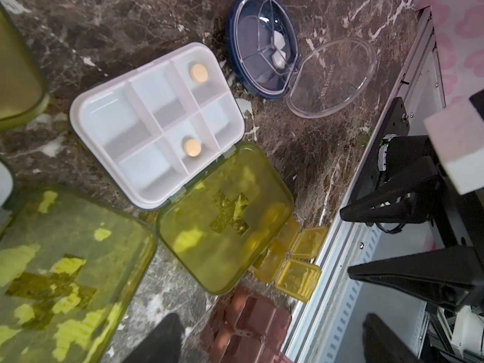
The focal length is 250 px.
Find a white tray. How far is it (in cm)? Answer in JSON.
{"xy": [136, 117], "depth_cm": 13.7}
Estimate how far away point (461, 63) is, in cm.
53.3
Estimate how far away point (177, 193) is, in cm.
17.2
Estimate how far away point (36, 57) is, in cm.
11.9
